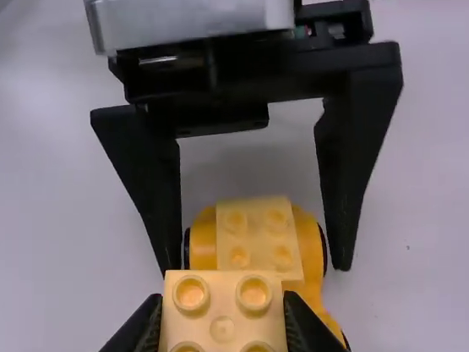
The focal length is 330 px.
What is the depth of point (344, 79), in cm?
12.0
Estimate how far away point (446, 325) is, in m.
0.145
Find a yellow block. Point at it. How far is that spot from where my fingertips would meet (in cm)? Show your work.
Where the fingertips would meet: at (224, 311), depth ≈ 9.5 cm
Yellow block: at (222, 338), depth ≈ 8.3 cm
Ahead = object depth − fingertip depth = 8.3 − 9.5 = -1.2 cm
Right of the fingertips ≈ -0.1 cm
Down from the fingertips ≈ 0.2 cm
Straight-line distance = √(ahead² + right² + down²) = √((-1.2)² + (-0.1)² + 0.2²) = 1.2 cm
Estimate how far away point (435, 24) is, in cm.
30.1
